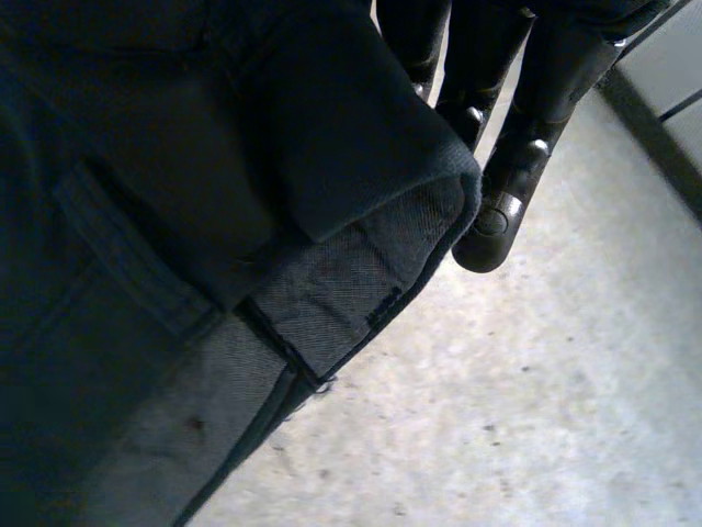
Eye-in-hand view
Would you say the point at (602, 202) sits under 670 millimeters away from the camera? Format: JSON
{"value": false}
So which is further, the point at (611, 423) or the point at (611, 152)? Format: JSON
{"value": "point at (611, 152)"}
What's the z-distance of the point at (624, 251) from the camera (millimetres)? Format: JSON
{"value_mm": 952}
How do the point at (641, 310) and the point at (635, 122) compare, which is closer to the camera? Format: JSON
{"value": "point at (641, 310)"}
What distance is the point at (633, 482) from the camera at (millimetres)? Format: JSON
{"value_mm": 707}
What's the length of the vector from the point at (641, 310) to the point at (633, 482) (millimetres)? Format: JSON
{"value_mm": 353}
